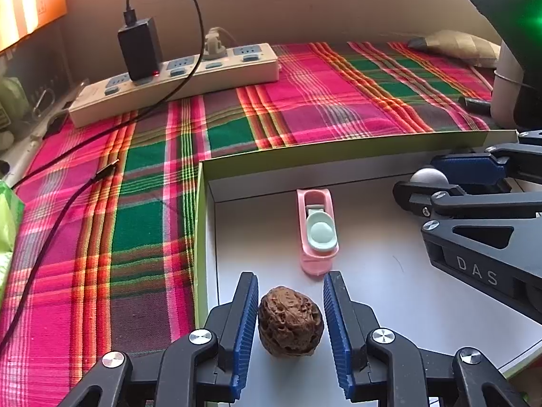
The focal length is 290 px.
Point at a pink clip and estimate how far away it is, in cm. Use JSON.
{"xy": [319, 244], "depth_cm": 13.3}
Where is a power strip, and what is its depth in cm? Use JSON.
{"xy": [253, 63], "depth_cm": 28.3}
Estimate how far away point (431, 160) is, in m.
0.180
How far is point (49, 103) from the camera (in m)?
0.322
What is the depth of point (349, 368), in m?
0.068
